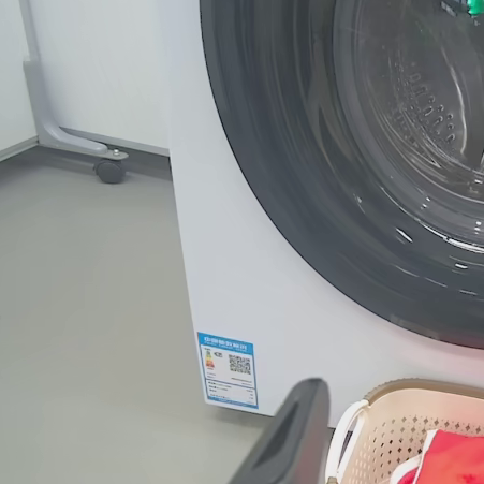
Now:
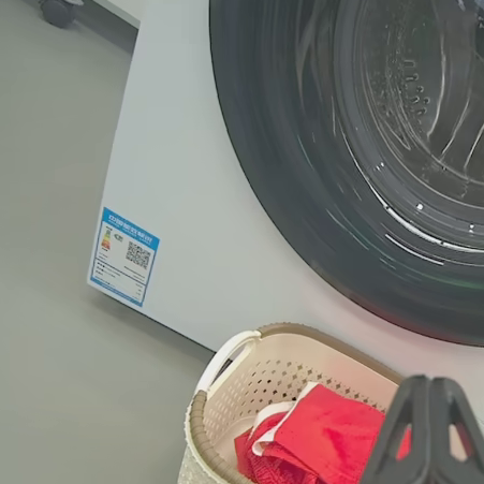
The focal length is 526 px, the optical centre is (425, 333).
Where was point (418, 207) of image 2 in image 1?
[475, 227]
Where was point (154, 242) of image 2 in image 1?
[248, 347]
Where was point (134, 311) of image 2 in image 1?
[253, 414]
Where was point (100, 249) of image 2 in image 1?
[206, 369]
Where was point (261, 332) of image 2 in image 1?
[368, 399]
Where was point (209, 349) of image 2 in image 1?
[329, 427]
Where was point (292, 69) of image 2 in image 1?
[312, 144]
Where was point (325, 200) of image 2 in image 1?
[384, 253]
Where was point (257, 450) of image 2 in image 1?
out of view
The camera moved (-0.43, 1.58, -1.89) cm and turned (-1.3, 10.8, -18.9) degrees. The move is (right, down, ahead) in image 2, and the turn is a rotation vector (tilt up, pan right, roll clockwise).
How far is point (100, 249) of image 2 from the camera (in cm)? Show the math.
Same point in image 1: (206, 369)
Lens distortion: too large to triangulate
Estimated depth: about 55.1 cm
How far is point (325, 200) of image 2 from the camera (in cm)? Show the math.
Same point in image 1: (384, 253)
Lens distortion: small
Without the rotation = (384, 253) rotated by (1.3, -10.8, 18.9) degrees = (315, 213)
Shift in y = 213 - 200 = 13 px
Pixels from centre = 213 - 333 = -120 px
Depth = (focal length * move down - pixels from centre * move ahead) / shift = (526 * 1.58 - (-120) * (-1.89)) / 13 = (831.08 - 226.8) / 13 = 604.28 / 13 = 46.5 cm
